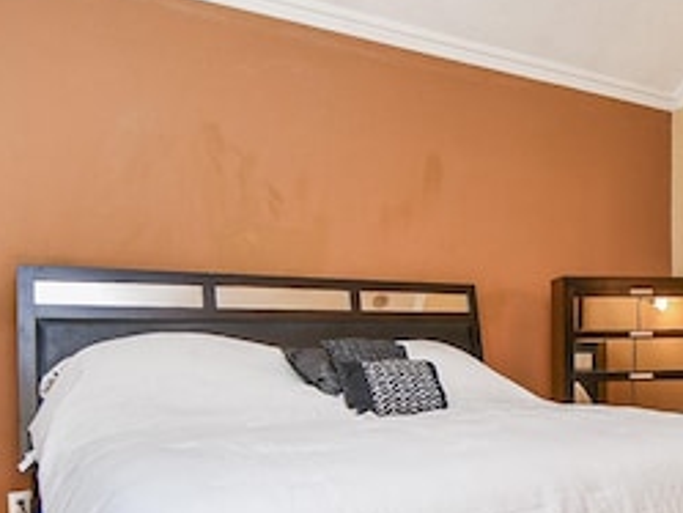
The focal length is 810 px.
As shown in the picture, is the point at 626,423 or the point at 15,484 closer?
the point at 626,423

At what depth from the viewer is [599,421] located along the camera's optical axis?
8.33 feet

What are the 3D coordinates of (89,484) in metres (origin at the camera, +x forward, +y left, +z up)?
(2.10, 0.57, -0.55)

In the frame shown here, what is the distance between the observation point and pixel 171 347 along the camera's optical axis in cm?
328

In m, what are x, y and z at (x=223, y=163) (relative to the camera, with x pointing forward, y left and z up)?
(4.08, 0.50, 0.42)

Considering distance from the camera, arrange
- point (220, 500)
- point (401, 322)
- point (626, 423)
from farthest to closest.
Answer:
point (401, 322) → point (626, 423) → point (220, 500)

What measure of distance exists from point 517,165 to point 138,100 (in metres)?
2.04

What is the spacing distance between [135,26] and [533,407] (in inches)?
95.4

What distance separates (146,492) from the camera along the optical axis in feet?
5.86

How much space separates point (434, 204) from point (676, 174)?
190cm

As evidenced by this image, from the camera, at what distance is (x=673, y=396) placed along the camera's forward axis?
174 inches

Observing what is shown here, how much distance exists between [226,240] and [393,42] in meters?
1.40

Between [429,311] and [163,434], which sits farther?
[429,311]

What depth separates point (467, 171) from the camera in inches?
181

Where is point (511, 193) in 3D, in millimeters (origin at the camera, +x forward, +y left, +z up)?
(4718, -1009, 374)

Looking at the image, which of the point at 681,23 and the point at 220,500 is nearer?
the point at 220,500

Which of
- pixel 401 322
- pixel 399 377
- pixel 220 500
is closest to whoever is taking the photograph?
pixel 220 500

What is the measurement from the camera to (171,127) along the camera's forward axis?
4013 mm

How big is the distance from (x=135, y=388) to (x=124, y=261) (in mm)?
1034

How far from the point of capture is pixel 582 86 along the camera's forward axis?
4.96 metres

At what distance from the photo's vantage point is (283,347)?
393cm

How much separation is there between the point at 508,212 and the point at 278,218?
137cm

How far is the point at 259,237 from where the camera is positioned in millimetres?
4117
